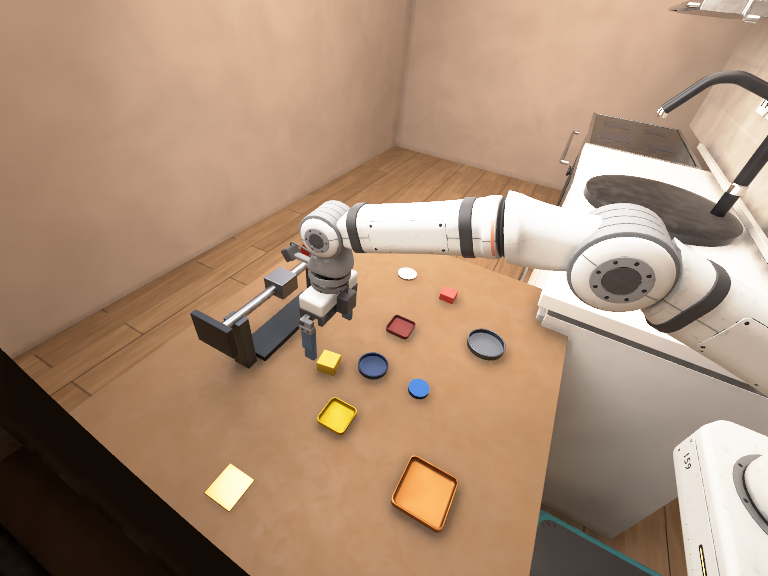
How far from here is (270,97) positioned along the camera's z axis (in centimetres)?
239.3

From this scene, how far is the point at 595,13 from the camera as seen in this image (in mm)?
2946

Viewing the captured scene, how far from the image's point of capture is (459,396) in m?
0.75

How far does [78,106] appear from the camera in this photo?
1501 millimetres

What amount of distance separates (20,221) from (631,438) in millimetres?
2346

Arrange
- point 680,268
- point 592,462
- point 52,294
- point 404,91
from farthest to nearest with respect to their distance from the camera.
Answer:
point 404,91
point 52,294
point 592,462
point 680,268

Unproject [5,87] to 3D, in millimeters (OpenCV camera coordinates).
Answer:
(-1373, -727, 1294)

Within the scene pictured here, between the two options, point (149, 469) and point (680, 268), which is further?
point (149, 469)

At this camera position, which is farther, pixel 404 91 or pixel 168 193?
pixel 404 91

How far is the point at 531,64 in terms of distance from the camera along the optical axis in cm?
332.7

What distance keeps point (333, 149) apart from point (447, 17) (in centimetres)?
172.7

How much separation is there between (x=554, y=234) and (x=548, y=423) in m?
0.50

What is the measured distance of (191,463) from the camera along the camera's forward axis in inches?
23.56

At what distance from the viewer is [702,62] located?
2.81m

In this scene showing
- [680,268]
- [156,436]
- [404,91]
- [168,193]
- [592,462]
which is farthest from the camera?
[404,91]

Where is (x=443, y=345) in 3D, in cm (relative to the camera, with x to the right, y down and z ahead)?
(14.3, 13.8, 85.6)

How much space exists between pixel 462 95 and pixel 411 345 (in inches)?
145.14

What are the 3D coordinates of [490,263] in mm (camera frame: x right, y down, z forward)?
(772, -178, 2588)

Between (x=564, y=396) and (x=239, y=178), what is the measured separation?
90.26 inches

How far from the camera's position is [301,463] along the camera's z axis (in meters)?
0.61

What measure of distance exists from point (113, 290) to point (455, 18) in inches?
144.76

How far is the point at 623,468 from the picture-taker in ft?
3.52

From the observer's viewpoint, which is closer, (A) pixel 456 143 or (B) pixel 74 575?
(B) pixel 74 575
